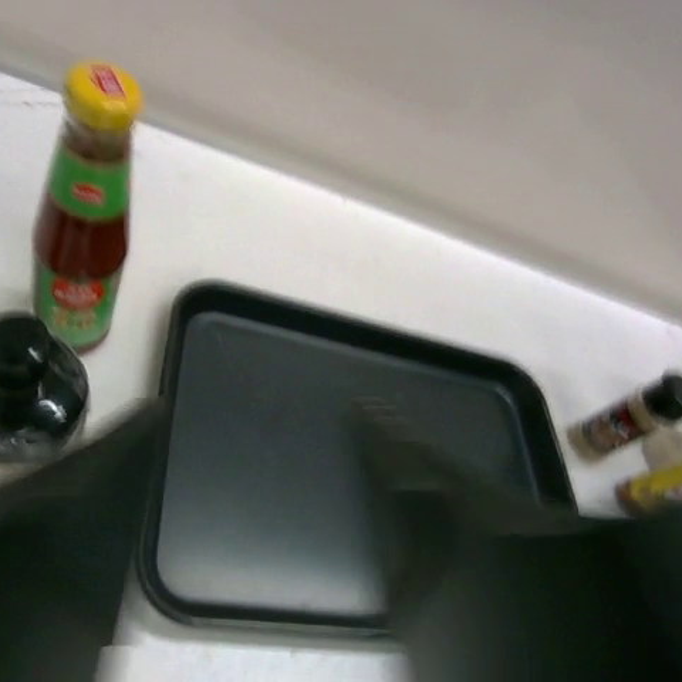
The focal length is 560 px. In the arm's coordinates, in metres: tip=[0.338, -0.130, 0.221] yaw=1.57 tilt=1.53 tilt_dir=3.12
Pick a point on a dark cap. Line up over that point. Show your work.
Dark cap: pixel (672, 398)
Spot straight below the gripper: (117, 590)
Gap right in the image ≈ 0.391 m
Gap up in the image ≈ 0.154 m
Image right, in the arm's axes = (cos(yaw), sin(yaw)) = (cos(1.57), sin(1.57)) = (0.001, 1.000)
Image up, in the arm's axes = (-sin(yaw), cos(yaw)) = (-1.000, 0.001)
Move = gap right * image right + gap up * image up = 0.391 * (0.001, 1.000) + 0.154 * (-1.000, 0.001) = (-0.154, 0.391) m
New position = tip + move = (0.338, -0.130) + (-0.154, 0.391) = (0.184, 0.261) m
Length of the move = sqrt((-0.154)^2 + 0.391^2) = 0.420 m
Lined up before the move (within 0.02 m)? 0.420 >= 0.02, so no
